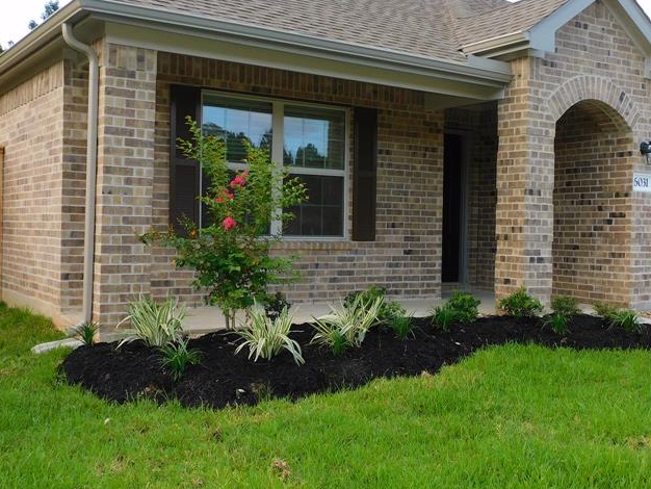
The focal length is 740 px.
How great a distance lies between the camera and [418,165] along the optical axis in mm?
9457

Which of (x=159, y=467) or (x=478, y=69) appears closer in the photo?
(x=159, y=467)

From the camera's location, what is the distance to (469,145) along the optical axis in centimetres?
1130

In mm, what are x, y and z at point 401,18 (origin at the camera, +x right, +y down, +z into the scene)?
(961, -2838, 9228)

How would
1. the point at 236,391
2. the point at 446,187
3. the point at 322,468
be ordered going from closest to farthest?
the point at 322,468, the point at 236,391, the point at 446,187

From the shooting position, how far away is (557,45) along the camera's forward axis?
26.5 feet

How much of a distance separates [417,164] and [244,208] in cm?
390

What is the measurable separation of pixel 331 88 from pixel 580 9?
2.96 m

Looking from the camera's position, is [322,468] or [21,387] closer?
[322,468]

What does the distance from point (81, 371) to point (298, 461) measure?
236 centimetres

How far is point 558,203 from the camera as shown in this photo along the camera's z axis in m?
9.81

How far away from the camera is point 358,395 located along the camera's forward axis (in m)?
5.04

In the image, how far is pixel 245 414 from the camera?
4.72 metres

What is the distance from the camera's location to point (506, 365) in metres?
5.70

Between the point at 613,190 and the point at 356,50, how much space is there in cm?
388

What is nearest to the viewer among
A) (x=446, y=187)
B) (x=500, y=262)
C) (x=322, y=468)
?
(x=322, y=468)

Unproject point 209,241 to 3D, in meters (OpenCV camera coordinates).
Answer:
(-0.93, -0.02, 6.07)

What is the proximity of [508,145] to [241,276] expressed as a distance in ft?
12.1

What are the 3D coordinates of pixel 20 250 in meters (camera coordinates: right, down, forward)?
(-3.65, 0.07, 9.29)

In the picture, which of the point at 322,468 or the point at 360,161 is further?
the point at 360,161

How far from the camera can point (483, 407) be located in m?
4.76

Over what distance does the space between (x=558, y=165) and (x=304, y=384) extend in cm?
594

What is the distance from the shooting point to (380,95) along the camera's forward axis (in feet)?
29.8
